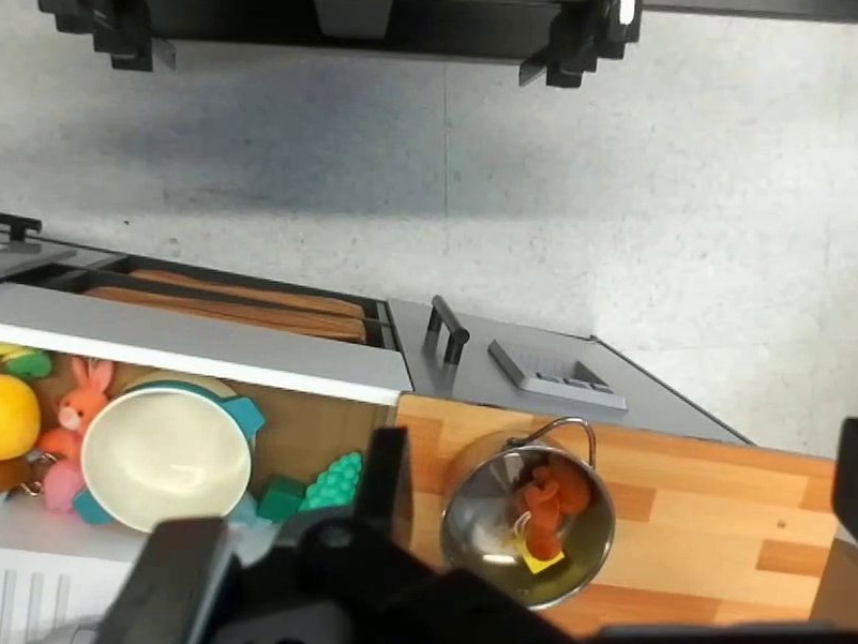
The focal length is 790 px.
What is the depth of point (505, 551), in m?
0.634
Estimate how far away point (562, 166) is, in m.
1.146
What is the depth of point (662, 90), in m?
1.140
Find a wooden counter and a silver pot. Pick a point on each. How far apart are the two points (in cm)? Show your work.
Wooden counter: at (708, 521), depth ≈ 66.7 cm
Silver pot: at (472, 526), depth ≈ 63.2 cm
Difference across the image ≈ 19.9 cm
Depth difference = 66.7 - 63.2 = 3.5 cm
Distance = sqrt(difference across the image^2 + depth difference^2) = sqrt(19.9^2 + 3.5^2) = 20.2 cm
